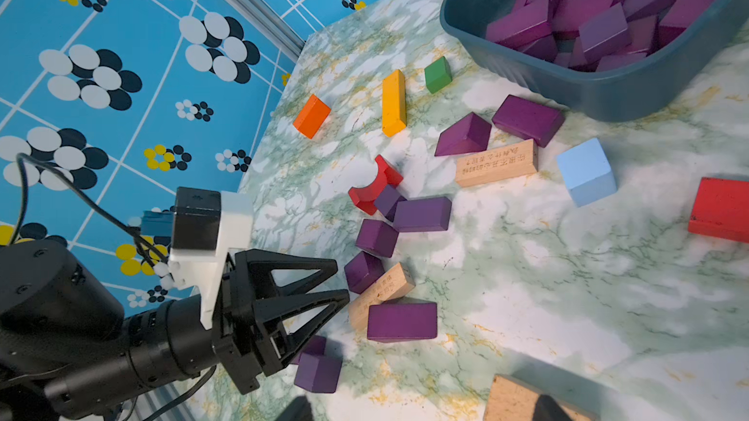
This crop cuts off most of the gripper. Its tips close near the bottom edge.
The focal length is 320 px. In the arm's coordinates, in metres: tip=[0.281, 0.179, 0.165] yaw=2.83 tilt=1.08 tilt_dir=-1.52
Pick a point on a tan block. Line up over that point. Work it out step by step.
Tan block: at (509, 406)
Going straight down, the gripper lands at: (548, 420)
Gap right in the picture: about -0.014 m
Gap up in the picture: about 0.006 m
Picture right, in the arm's axes = (cos(yaw), sin(yaw)) = (cos(2.83), sin(2.83)) = (-0.952, 0.307)
Picture up, in the arm's axes = (-sin(yaw), cos(yaw)) = (-0.307, -0.952)
Move = gap right * picture right + gap up * picture up = -0.014 * (-0.952, 0.307) + 0.006 * (-0.307, -0.952) = (0.011, -0.010) m
Goal = tip + move = (0.281, 0.179) + (0.011, -0.010) = (0.292, 0.169) m
Length of the move = sqrt(0.011^2 + (-0.010)^2) = 0.015 m
Already lined up (within 0.02 m)? 0.015 < 0.02, so yes
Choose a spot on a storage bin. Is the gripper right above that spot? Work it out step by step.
Storage bin: at (633, 91)
Going straight down, the gripper lands at: (548, 420)
Gap right in the picture: about 0.099 m
Gap up in the picture: about 0.174 m
Picture right, in the arm's axes = (cos(yaw), sin(yaw)) = (cos(2.83), sin(2.83)) = (-0.952, 0.307)
Picture up, in the arm's axes = (-sin(yaw), cos(yaw)) = (-0.307, -0.952)
Move = gap right * picture right + gap up * picture up = 0.099 * (-0.952, 0.307) + 0.174 * (-0.307, -0.952) = (-0.148, -0.135) m
Goal = tip + move = (0.281, 0.179) + (-0.148, -0.135) = (0.133, 0.044) m
Length of the move = sqrt((-0.148)^2 + (-0.135)^2) = 0.200 m
Lined up (within 0.02 m)? 0.200 >= 0.02, so no
